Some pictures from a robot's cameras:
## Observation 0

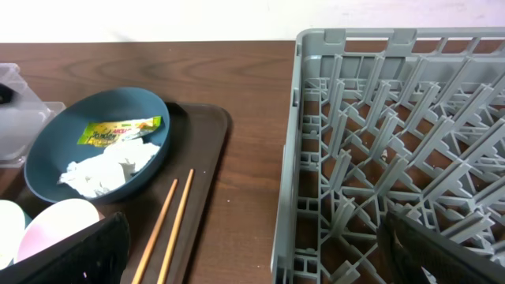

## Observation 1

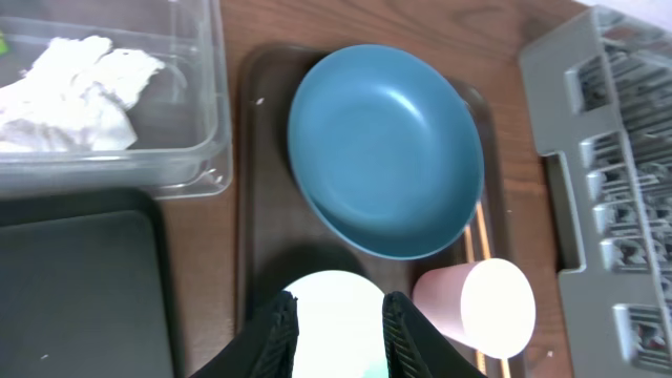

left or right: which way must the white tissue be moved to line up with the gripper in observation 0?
right

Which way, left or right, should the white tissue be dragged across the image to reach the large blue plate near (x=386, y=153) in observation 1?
right

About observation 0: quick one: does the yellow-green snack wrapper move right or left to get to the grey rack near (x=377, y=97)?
right

